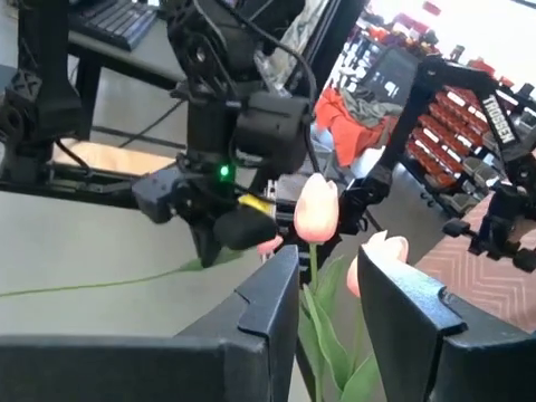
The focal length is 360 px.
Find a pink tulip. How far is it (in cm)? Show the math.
Location: (318, 207)
Opposite edges: (316, 173), (316, 242)
Apparent size = 242 - 173 = 69 px
Real size ≈ 5.1 cm
Distance = focal length × real size / apparent size = 360 × 5.1 / 69 = 26.6 cm
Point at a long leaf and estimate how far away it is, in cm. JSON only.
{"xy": [192, 268], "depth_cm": 54.2}
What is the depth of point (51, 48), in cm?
43.3
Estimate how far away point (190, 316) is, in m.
0.48
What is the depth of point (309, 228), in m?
0.27
